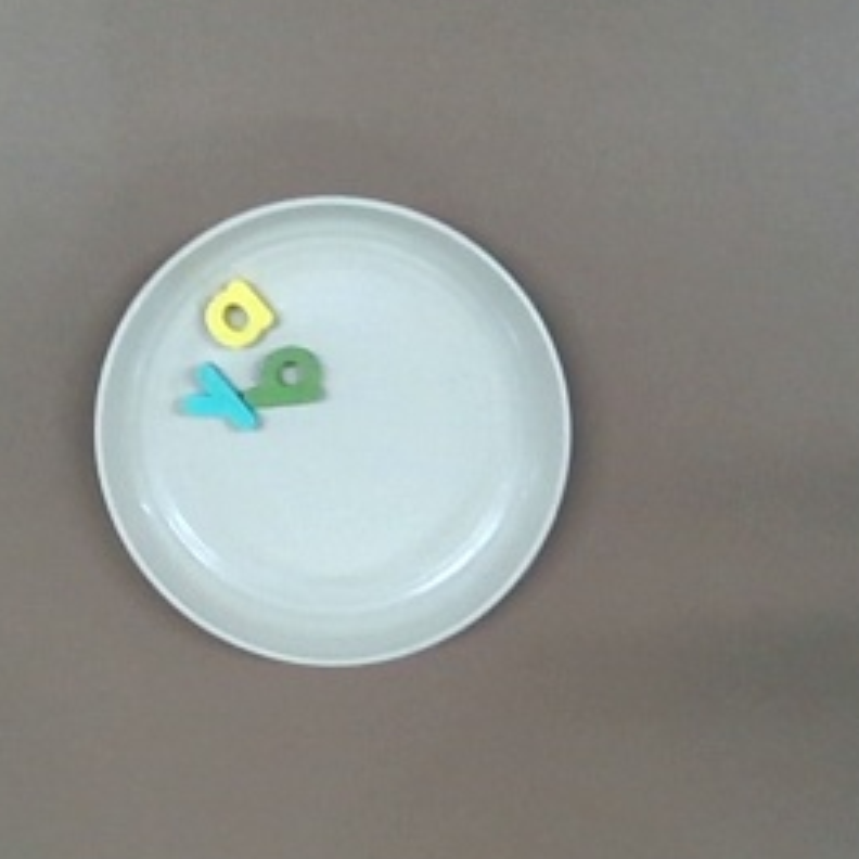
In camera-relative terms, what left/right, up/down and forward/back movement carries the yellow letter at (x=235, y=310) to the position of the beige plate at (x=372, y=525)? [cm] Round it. 6 cm right, 9 cm down and 2 cm forward
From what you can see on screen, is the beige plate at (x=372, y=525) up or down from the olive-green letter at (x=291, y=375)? down
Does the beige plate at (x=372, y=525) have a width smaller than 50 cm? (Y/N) Y
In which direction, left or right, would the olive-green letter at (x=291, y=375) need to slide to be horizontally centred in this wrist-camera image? right
